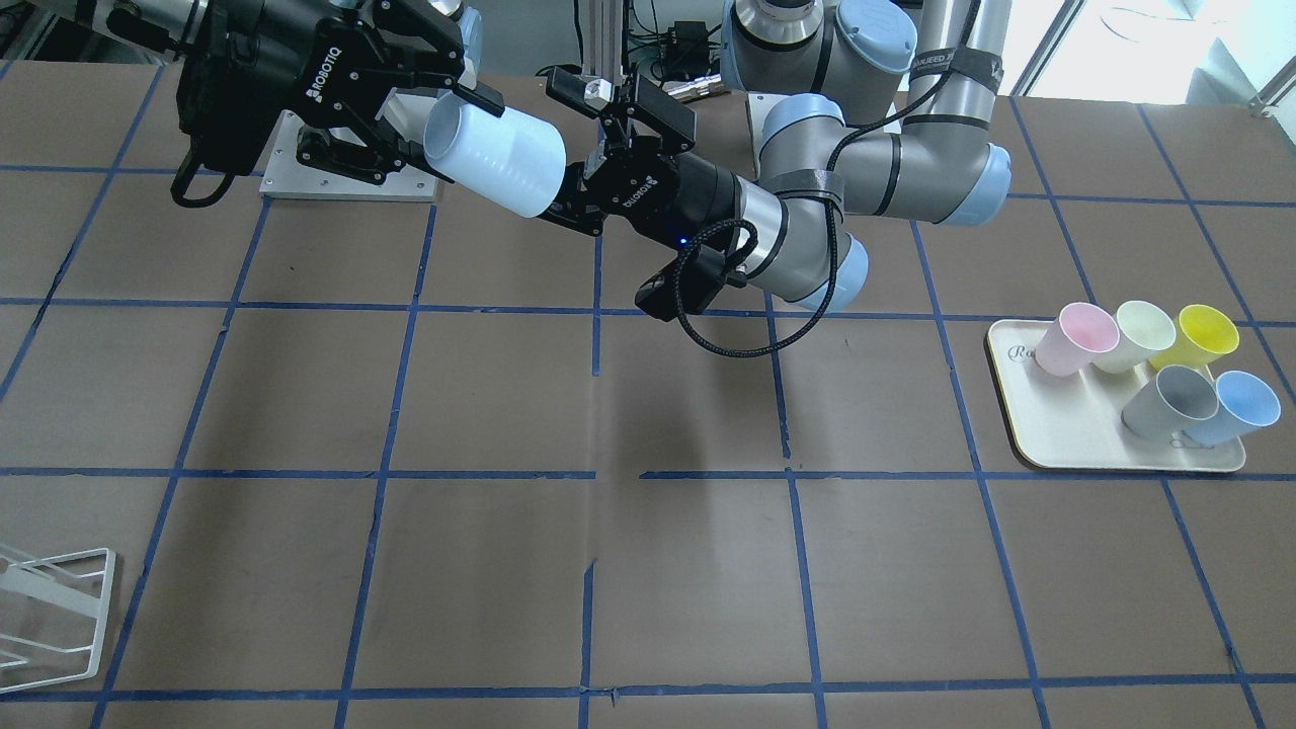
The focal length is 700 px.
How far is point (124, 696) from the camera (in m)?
0.711
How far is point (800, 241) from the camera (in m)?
0.579
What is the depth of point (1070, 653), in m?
0.773
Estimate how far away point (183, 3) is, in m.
0.377
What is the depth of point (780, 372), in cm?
93.4
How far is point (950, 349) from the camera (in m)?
0.966
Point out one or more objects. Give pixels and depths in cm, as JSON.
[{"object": "grey plastic cup", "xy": [1167, 404], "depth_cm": 85.8}, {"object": "white wire cup rack", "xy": [78, 584], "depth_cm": 75.5}, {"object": "pink plastic cup", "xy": [1080, 333], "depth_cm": 93.5}, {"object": "yellow plastic cup", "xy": [1203, 333], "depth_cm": 93.2}, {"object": "cream white plastic cup", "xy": [1144, 330], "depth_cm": 93.1}, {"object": "cream plastic tray", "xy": [1073, 420], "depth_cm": 91.4}]
